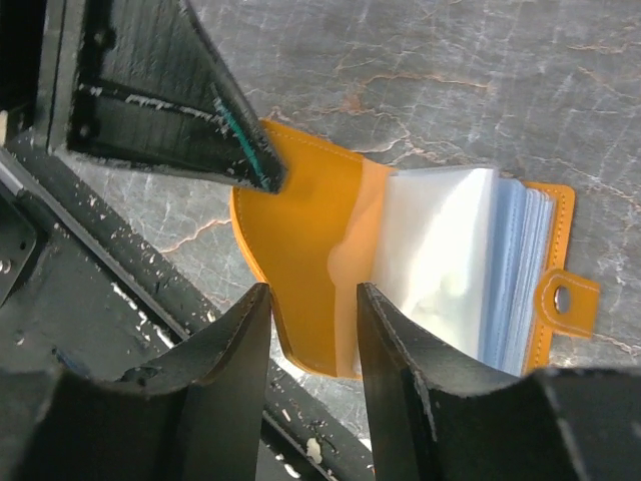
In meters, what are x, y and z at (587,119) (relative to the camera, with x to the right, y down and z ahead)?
(0.116, -0.052, 0.187)

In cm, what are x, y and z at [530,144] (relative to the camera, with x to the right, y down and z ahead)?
(9.4, -4.3, 19.4)

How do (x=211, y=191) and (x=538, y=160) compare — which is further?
(x=211, y=191)

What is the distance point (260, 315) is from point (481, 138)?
143 millimetres

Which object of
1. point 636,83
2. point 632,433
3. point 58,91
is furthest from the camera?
point 636,83

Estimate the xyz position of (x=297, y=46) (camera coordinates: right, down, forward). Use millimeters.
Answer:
(-13, -111, 247)

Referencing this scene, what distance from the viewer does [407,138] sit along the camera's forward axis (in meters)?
0.216

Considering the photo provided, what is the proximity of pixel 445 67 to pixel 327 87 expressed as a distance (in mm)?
63

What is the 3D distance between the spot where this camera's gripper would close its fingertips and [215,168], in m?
0.061

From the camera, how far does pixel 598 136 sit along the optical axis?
0.184m

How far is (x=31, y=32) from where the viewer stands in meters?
0.121

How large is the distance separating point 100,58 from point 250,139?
5.5cm

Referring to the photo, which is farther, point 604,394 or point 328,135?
point 328,135

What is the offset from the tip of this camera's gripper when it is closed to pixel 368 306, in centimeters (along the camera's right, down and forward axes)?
(1.5, 0.0, -3.1)

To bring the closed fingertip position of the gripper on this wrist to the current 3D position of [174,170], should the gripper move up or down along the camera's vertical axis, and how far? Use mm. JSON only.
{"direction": "up", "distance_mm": 43}

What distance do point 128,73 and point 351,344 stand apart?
134 millimetres

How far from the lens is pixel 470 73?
0.208m

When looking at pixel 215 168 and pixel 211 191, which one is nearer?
pixel 215 168

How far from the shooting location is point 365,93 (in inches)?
8.96

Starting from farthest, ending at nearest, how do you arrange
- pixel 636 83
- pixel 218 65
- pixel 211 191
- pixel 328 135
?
1. pixel 211 191
2. pixel 328 135
3. pixel 636 83
4. pixel 218 65

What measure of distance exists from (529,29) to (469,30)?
27 mm

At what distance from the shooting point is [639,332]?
0.170 metres

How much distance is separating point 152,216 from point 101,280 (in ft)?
0.184

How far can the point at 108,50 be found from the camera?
0.138m

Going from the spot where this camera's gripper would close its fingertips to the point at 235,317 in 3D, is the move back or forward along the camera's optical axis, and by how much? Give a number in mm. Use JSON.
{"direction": "back", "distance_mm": 41}

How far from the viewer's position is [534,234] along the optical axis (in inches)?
7.16

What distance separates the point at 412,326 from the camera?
0.103 metres
